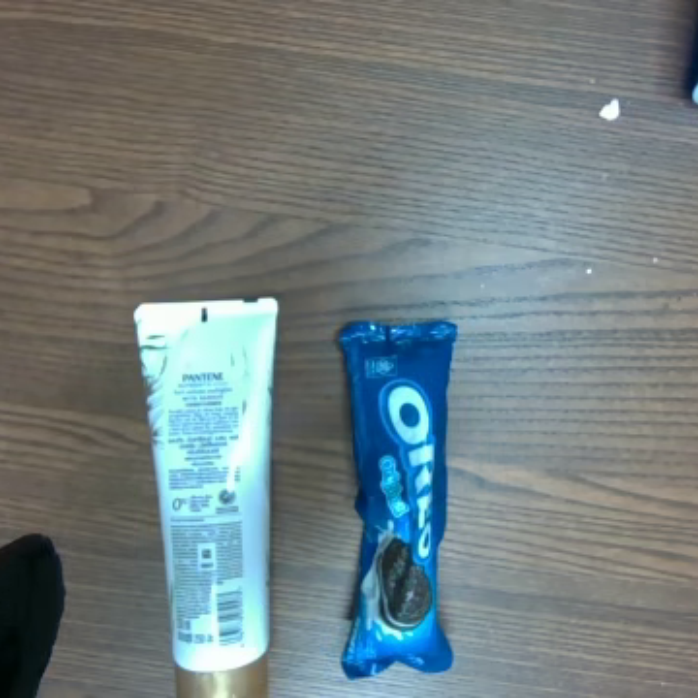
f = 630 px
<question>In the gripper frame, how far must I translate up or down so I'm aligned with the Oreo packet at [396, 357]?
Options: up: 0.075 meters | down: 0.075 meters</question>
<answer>down: 0.075 meters</answer>
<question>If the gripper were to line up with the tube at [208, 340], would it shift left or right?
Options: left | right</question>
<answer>left</answer>
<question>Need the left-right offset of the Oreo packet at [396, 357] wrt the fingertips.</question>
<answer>Right: 0.005 meters</answer>
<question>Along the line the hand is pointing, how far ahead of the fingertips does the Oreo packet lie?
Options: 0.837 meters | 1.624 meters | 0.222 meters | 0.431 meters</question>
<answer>0.222 meters</answer>
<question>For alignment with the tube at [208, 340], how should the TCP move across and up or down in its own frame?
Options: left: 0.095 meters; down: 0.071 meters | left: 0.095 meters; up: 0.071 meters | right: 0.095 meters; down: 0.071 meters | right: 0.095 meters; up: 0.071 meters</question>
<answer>left: 0.095 meters; down: 0.071 meters</answer>
